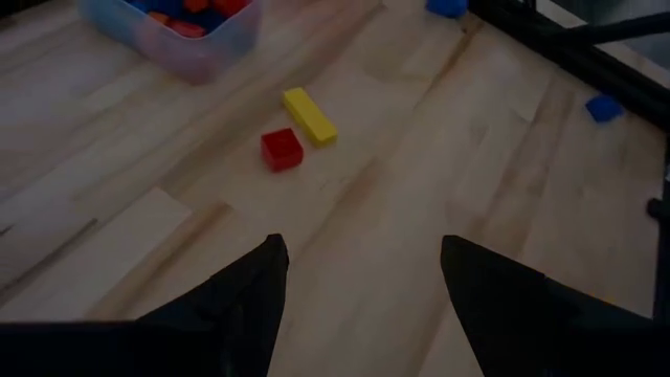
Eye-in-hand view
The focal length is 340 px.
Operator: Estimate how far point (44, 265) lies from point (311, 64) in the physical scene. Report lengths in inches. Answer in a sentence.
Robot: Point (311, 64) and point (44, 265) sit about 12.8 in from each other.
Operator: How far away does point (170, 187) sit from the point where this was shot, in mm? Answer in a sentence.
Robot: From the lens, point (170, 187) is about 300 mm away.
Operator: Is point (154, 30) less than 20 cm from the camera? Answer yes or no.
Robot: no
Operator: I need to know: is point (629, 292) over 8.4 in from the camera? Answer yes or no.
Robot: yes
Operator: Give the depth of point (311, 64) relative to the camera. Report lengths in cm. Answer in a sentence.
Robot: The z-distance from the camera to point (311, 64) is 41.4 cm.
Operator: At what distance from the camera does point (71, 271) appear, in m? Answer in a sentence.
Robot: The range from the camera to point (71, 271) is 0.252 m.
